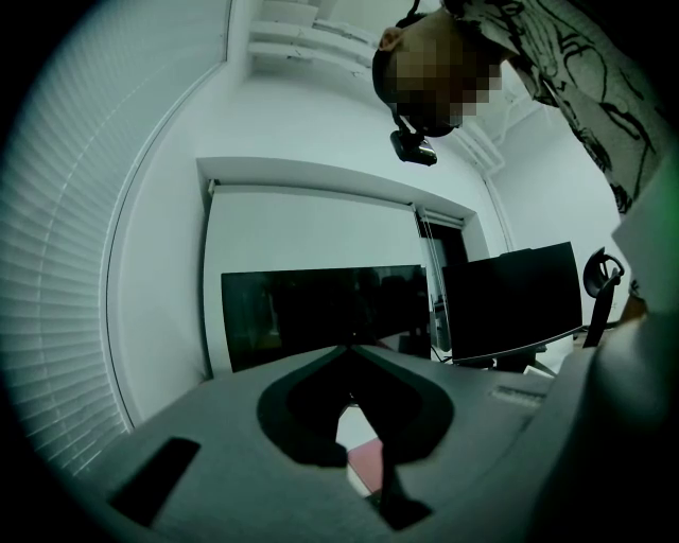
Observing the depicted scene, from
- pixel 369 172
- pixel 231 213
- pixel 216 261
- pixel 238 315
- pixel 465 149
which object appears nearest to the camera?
pixel 238 315

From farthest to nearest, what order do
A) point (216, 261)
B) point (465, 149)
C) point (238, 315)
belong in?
1. point (465, 149)
2. point (216, 261)
3. point (238, 315)

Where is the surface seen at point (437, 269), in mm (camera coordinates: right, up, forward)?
(1010, 0, 1551)

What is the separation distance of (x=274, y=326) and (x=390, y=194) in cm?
101.7

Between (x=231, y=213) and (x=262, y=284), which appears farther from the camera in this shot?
(x=231, y=213)

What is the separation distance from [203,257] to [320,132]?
3.051ft

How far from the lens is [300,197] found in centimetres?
78.5

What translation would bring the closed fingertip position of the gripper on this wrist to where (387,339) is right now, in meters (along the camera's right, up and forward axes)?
(0.126, -0.153, 0.330)

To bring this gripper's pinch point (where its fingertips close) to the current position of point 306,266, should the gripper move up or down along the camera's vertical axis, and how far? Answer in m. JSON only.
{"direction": "up", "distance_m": 0.068}

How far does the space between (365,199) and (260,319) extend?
2.912ft

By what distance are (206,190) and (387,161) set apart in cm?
105.4

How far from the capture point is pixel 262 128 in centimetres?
61.7

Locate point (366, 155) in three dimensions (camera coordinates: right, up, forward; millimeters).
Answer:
(144, 680, 824)

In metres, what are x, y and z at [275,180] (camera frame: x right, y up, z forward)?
(-0.346, 0.463, 0.732)

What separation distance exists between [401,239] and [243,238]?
2.941 feet

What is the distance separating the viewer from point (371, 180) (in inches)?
33.07

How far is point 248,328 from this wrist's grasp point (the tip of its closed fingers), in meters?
0.315

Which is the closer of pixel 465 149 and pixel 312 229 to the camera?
pixel 312 229

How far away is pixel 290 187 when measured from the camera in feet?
2.547

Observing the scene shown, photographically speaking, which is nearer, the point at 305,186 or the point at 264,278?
the point at 264,278

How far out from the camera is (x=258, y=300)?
336 millimetres

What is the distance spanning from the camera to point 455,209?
3.995ft

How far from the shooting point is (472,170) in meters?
1.717

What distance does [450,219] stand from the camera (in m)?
1.321

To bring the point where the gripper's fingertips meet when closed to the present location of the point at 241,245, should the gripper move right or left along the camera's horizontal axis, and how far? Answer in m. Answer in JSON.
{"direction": "left", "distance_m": 0.454}

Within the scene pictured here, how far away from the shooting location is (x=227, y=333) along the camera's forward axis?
0.302 metres

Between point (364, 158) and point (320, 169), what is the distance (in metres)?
0.288
